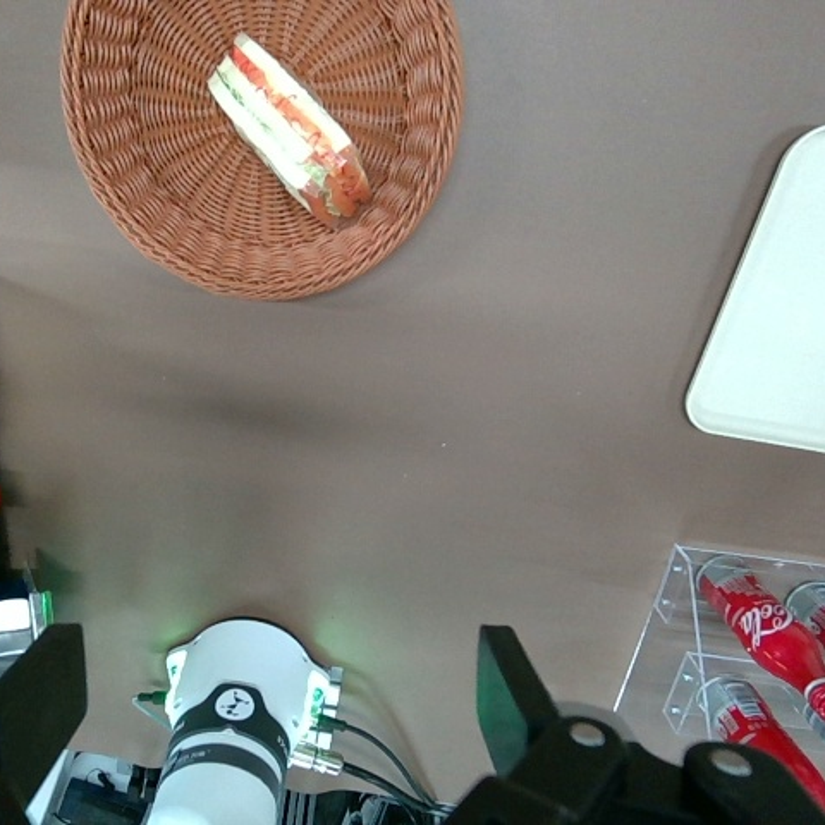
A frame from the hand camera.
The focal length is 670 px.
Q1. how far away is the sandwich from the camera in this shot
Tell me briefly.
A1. Depth: 45.4 cm.

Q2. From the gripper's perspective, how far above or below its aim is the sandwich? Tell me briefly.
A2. 21.0 cm up.

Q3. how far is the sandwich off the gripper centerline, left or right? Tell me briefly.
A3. Around 2.7 cm left.

